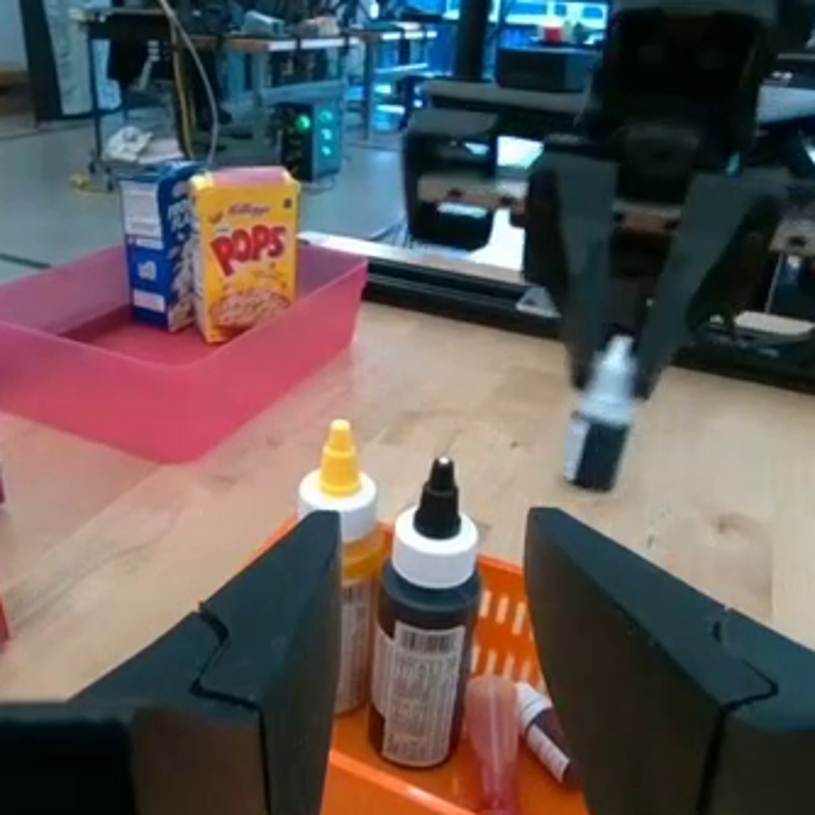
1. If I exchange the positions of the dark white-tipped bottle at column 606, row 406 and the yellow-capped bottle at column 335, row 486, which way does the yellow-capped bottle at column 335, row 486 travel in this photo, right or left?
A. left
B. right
B.
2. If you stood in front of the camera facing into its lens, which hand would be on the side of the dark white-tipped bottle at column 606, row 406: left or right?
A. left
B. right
A.
